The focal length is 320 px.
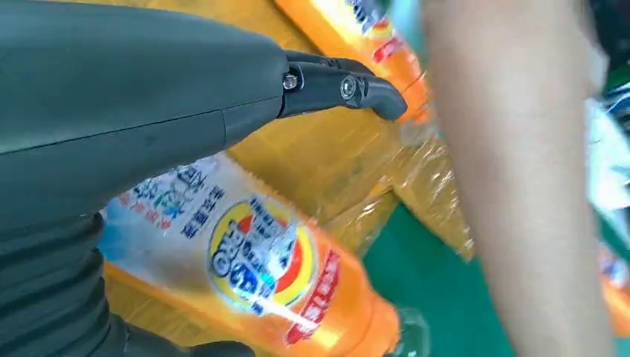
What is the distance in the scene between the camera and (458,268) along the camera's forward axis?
1.415 ft

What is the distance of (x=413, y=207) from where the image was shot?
401mm

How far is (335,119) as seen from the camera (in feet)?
1.31
